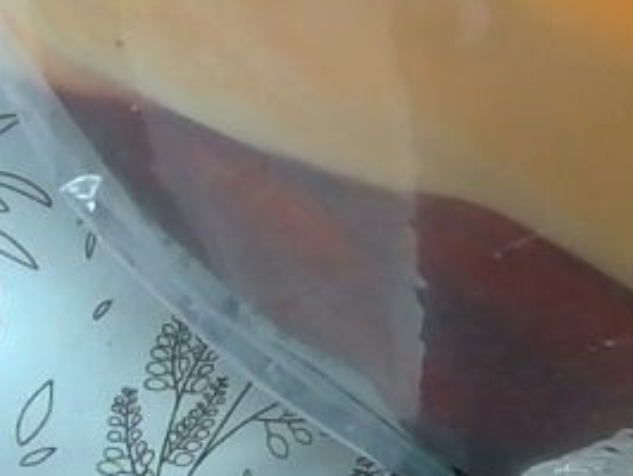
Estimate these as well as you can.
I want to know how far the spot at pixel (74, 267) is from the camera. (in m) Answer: 0.125m.
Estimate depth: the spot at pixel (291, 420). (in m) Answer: 0.143m.
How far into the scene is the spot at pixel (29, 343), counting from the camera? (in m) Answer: 0.125m.
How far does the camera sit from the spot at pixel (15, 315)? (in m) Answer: 0.124m.
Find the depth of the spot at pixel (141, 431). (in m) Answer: 0.134m.
